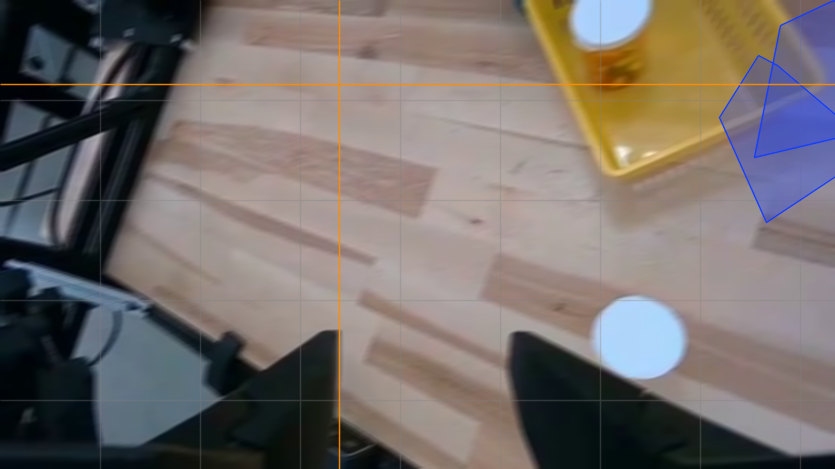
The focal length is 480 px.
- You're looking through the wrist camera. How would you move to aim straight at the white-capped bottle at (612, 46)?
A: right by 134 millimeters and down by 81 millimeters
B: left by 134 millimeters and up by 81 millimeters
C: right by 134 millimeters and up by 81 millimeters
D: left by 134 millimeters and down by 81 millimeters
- C
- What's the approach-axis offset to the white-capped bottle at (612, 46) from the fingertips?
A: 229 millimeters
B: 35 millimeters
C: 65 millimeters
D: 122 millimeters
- A
